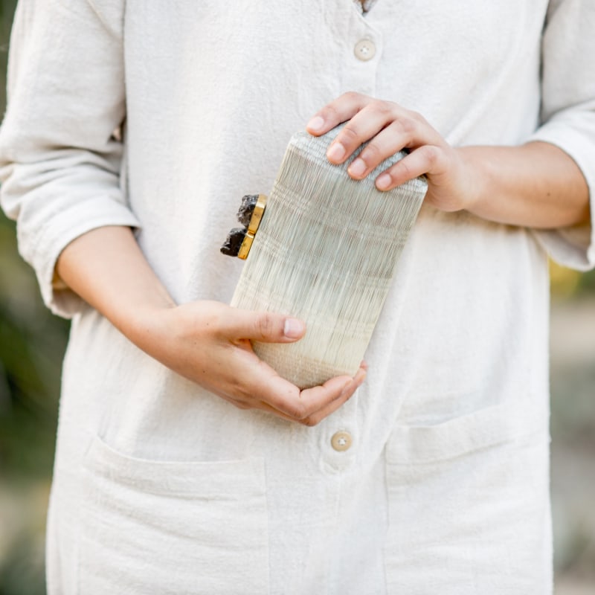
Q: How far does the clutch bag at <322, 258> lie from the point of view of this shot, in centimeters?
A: 90.8 cm
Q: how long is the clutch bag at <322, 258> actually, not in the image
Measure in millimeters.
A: 195 mm
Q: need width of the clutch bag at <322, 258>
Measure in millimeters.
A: 128 mm
